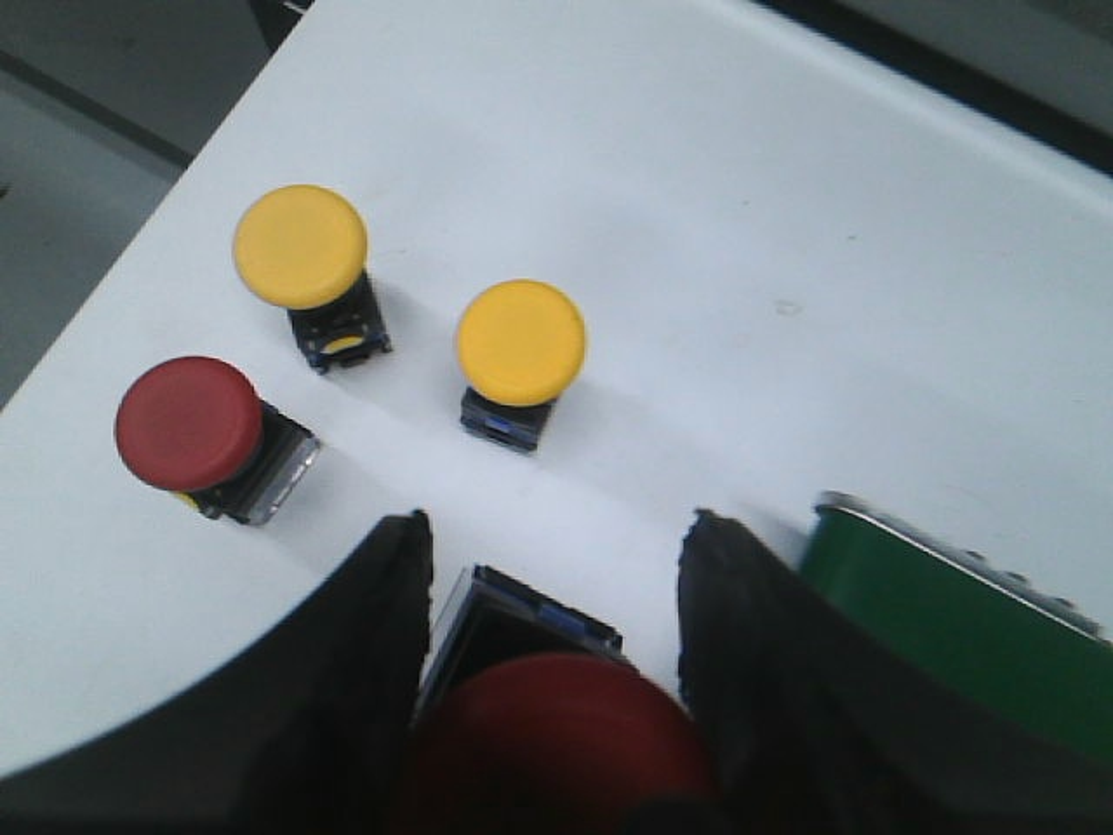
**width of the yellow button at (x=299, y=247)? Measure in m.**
0.037 m

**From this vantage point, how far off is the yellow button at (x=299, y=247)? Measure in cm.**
24.7 cm

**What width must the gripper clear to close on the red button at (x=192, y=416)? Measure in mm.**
38 mm

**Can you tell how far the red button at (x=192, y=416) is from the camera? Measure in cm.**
23.4 cm

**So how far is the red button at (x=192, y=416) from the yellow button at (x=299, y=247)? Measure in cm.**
5.6 cm

